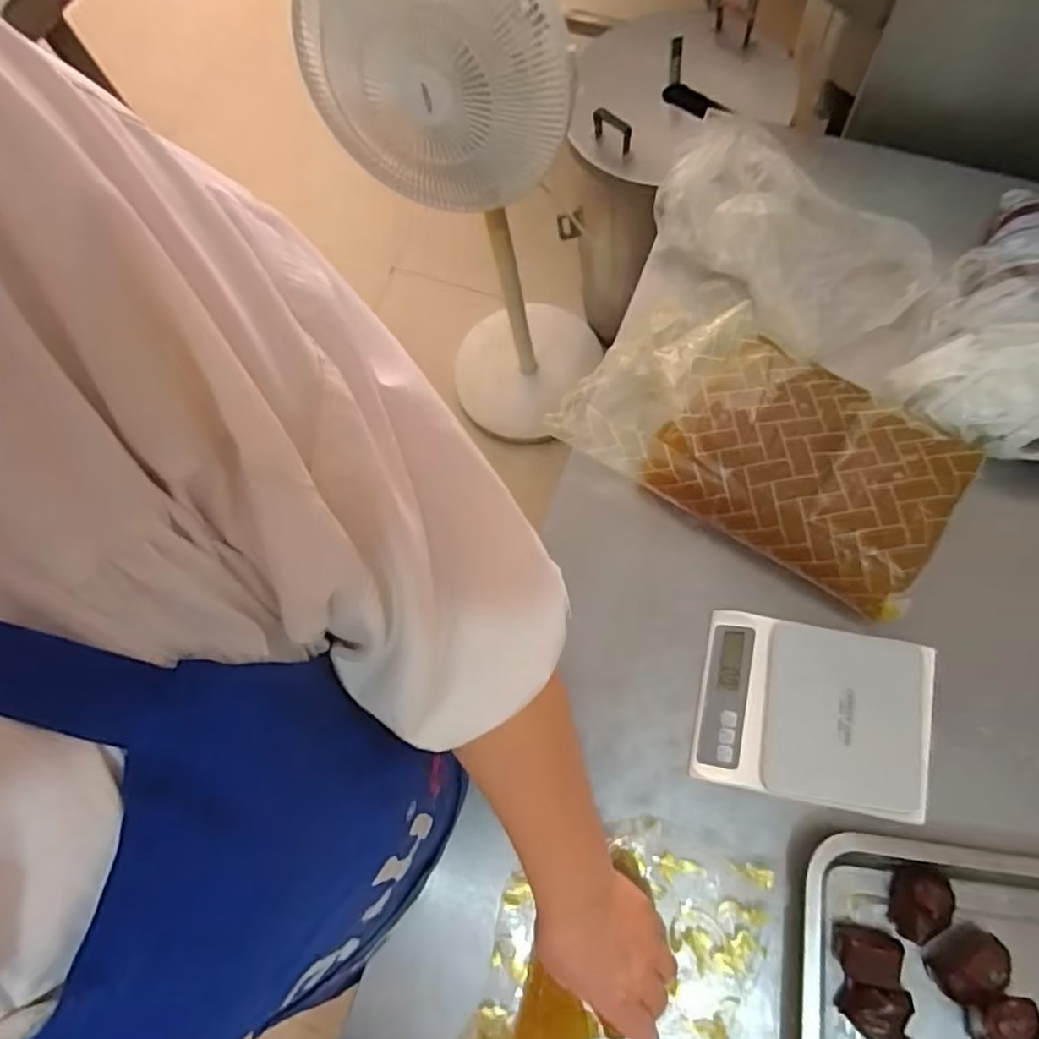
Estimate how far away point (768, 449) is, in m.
0.568
